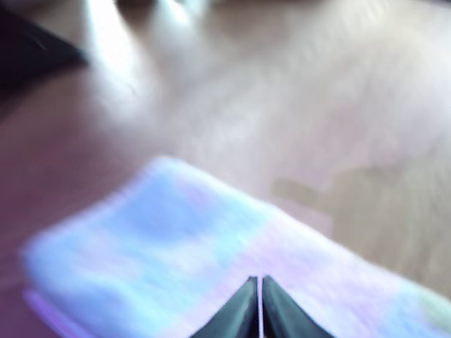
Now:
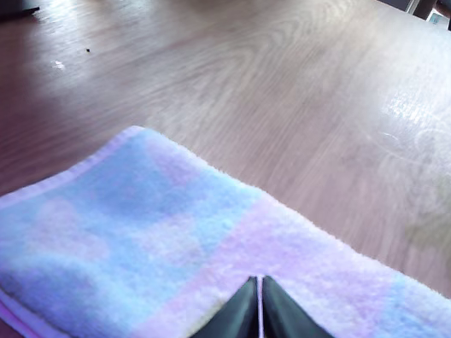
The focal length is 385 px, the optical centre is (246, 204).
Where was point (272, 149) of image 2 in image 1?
[296, 166]
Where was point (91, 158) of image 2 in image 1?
[131, 188]
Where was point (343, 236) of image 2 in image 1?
[362, 245]
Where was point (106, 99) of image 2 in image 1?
[147, 133]
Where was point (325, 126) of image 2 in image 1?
[350, 138]
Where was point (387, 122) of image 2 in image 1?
[418, 127]
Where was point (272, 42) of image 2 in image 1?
[303, 58]
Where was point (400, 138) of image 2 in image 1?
[430, 143]
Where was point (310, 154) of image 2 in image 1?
[333, 168]
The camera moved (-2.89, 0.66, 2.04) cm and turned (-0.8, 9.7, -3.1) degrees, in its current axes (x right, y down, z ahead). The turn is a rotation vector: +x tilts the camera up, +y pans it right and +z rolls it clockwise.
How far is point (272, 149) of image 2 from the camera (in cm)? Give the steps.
Same point in image 1: (296, 166)
Lens distortion: small
Corrected for the turn = (296, 166) rotated by (0.8, -9.7, 3.1) degrees = (233, 162)
Shift in x = 233 - 272 = -39 px
Pixels from centre = 233 - 246 = -13 px
Depth = (focal length · move right - pixels from centre · move ahead) / shift = (385 · (-2.89) - (-13) · 2.04) / (-39) = (-1112.65 - (-26.52)) / (-39) = -1086.13 / (-39) = 27.8 cm
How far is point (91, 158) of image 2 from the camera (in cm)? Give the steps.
Same point in image 1: (131, 188)
Lens distortion: small
Corrected for the turn = (131, 188) rotated by (0.8, -9.7, 3.1) degrees = (57, 173)
Shift in x = 57 - 91 = -34 px
Pixels from centre = 57 - 246 = -189 px
Depth = (focal length · move right - pixels from centre · move ahead) / shift = (385 · (-2.89) - (-189) · 2.04) / (-34) = (-1112.65 - (-385.56)) / (-34) = -727.09 / (-34) = 21.4 cm
